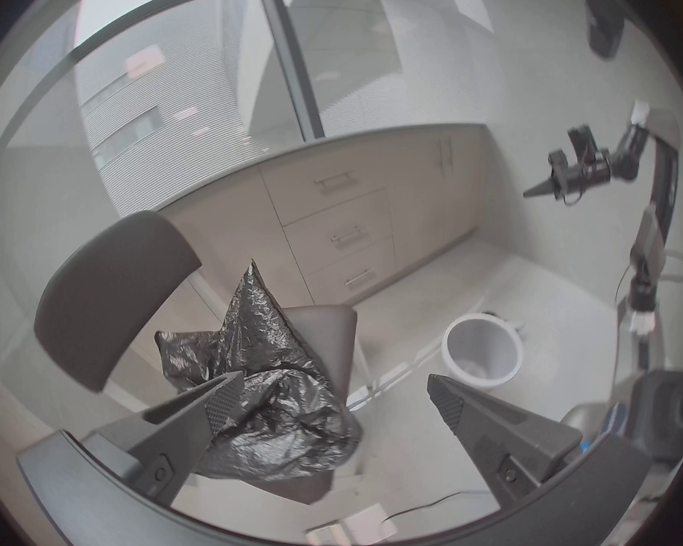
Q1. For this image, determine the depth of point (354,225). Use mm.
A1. 780 millimeters.

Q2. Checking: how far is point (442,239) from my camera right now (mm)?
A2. 1085 millimeters.

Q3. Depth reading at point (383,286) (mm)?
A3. 1131 millimeters.

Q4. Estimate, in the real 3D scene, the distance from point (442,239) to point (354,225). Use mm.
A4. 614 millimeters.

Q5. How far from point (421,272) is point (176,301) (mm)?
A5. 1224 millimeters.

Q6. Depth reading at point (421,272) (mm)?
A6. 1162 millimeters.

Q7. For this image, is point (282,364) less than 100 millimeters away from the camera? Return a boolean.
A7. False

